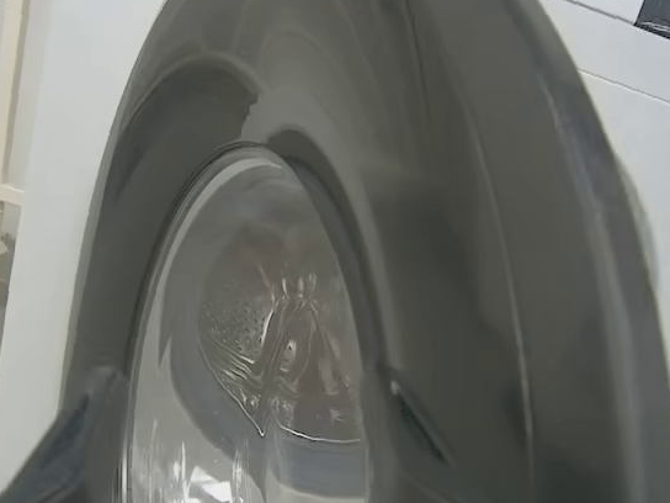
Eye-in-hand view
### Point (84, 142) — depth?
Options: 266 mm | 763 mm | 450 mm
450 mm

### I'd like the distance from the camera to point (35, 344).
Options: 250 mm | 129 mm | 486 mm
486 mm

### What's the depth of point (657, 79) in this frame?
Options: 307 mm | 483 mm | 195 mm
483 mm

